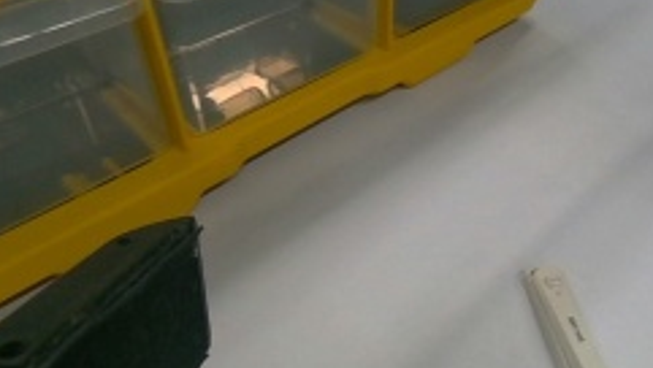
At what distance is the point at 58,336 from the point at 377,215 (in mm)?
206

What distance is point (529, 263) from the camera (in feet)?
0.783

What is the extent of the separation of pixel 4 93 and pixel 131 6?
0.049 metres

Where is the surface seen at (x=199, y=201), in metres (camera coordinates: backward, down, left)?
(-0.275, 0.008, 0.055)

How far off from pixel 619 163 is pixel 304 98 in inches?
6.31

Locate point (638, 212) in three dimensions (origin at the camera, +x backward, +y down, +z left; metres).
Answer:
(-0.255, 0.013, -0.145)

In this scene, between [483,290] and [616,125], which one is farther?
[616,125]

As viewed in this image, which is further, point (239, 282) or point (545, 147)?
point (545, 147)

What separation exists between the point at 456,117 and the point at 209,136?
0.421 feet

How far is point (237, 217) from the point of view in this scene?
26.8 cm

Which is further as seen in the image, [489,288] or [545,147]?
[545,147]

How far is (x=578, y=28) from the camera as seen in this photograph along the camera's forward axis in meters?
0.375

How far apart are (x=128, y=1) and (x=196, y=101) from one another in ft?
0.198

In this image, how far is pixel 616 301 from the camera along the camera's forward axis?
0.222 m

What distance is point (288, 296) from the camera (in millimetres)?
235

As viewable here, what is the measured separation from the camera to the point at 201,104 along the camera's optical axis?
10.24 inches

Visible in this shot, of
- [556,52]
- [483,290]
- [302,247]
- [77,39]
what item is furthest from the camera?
[556,52]

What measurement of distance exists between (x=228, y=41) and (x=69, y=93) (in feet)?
0.211

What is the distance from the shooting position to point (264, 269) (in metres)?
0.246

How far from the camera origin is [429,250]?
24.8 centimetres

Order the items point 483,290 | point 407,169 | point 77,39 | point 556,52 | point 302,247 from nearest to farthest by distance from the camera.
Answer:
point 77,39 → point 483,290 → point 302,247 → point 407,169 → point 556,52

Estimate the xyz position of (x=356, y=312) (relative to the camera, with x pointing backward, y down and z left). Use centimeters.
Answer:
(-22.8, 5.0, -1.2)

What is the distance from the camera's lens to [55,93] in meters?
0.218
